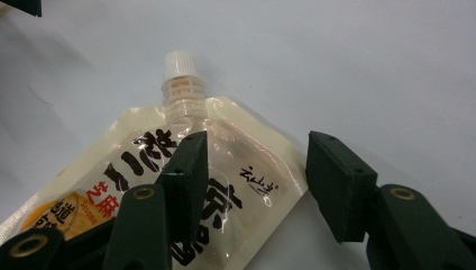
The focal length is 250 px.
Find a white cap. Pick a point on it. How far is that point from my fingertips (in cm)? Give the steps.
Where the fingertips would meet: at (256, 149), depth ~ 11.2 cm
White cap: at (181, 68), depth ~ 12.6 cm
Forward = object depth - fingertip depth = 12.6 - 11.2 = 1.4 cm
Right of the fingertips ~ -3.8 cm
Down from the fingertips ~ -4.1 cm
Total distance = sqrt(forward**2 + right**2 + down**2) = sqrt(1.4**2 + (-3.8)**2 + (-4.1)**2) = 5.8 cm
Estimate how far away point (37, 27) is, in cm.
18.2
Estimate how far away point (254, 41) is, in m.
0.150
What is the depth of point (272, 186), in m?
0.105
